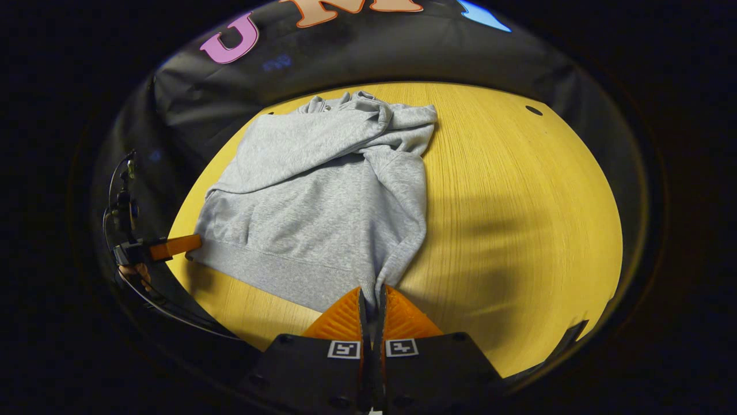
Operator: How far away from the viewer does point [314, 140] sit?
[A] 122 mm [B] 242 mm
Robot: [B]
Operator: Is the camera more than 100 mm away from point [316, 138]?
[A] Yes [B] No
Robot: [A]
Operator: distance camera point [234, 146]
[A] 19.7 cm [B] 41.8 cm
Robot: [B]
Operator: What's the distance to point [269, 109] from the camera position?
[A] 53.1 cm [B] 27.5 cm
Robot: [A]
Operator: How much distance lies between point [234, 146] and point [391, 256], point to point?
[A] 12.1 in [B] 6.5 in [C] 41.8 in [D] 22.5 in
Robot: [D]
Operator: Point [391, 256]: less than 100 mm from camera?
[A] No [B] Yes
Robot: [A]
